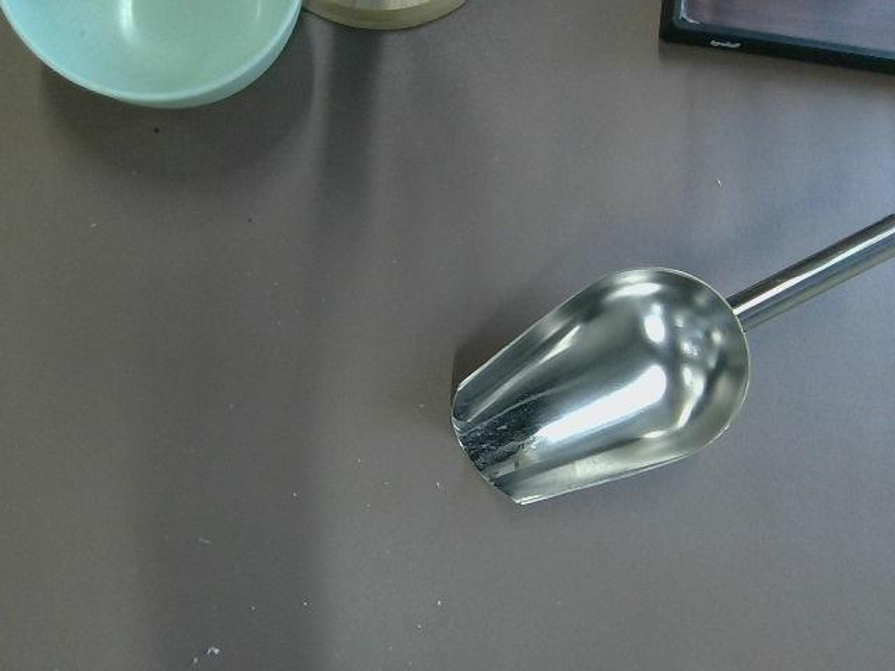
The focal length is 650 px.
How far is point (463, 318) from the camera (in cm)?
37.7
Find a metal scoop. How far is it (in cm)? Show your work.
Pixel: (607, 385)
Endpoints: (656, 268), (713, 439)
Span in the image = √((713 − 656)² + (439 − 268)²) = 180 px
Real span ≈ 9.6 cm
Distance from the camera = focal length × real span / span in the image = 650 × 9.6 / 180 = 34.7 cm
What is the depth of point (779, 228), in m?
0.391
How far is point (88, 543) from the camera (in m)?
0.360
